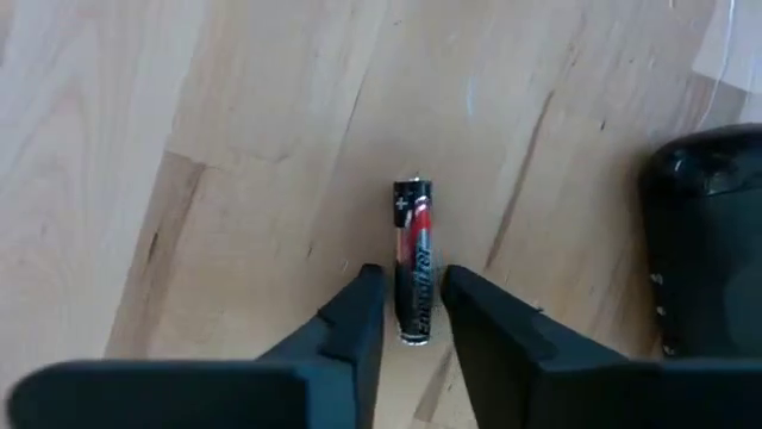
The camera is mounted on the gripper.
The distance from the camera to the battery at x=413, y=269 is 9cm.
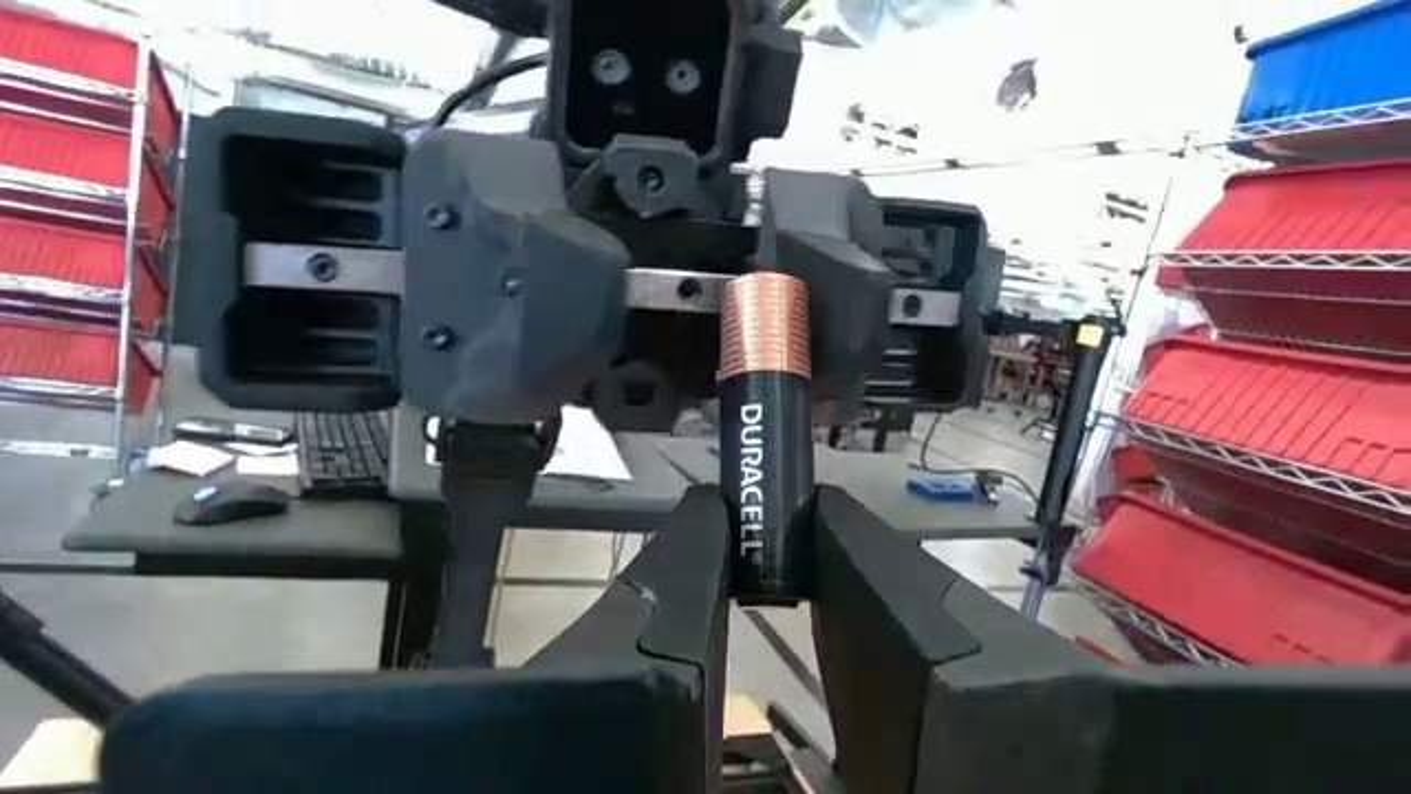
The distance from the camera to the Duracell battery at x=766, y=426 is 10cm.
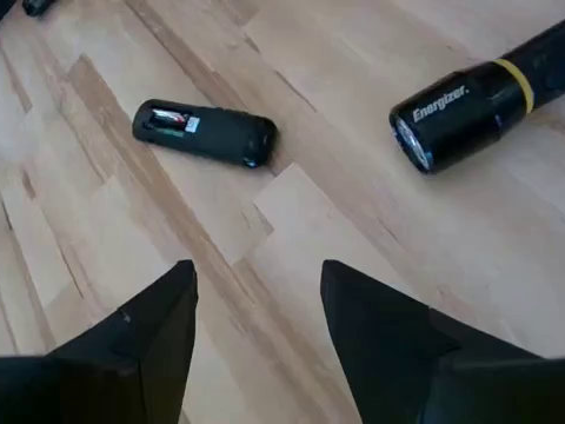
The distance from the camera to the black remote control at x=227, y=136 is 29cm.
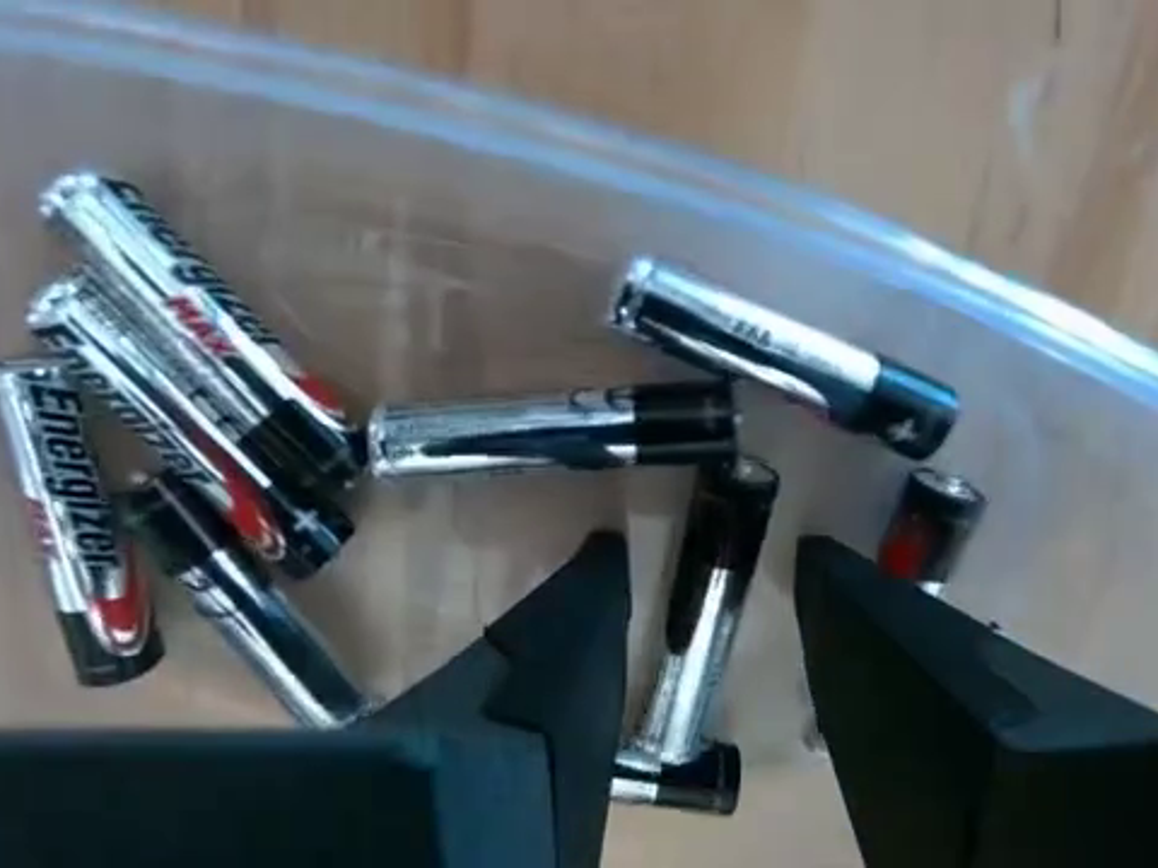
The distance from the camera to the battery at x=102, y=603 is 10cm.
